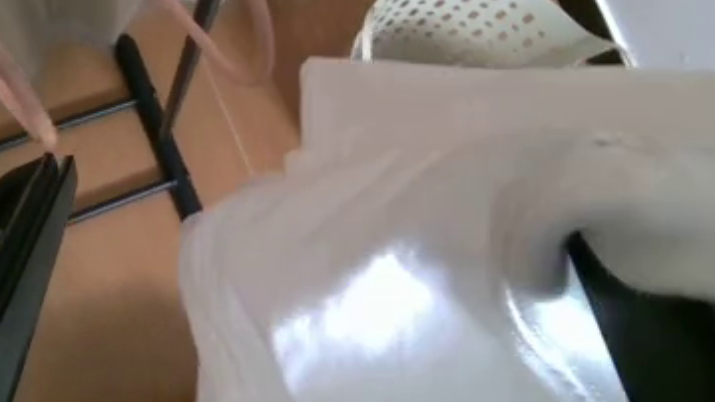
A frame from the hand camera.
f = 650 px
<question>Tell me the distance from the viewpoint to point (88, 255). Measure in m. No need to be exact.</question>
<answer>1.08m.</answer>
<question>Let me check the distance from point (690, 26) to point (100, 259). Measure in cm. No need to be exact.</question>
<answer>119cm.</answer>
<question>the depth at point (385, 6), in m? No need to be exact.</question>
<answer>1.09m.</answer>
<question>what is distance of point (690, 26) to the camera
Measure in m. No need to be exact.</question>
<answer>1.35m.</answer>
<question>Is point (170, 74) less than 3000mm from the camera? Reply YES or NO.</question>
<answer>YES.</answer>
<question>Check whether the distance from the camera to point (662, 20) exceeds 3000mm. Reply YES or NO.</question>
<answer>NO.</answer>
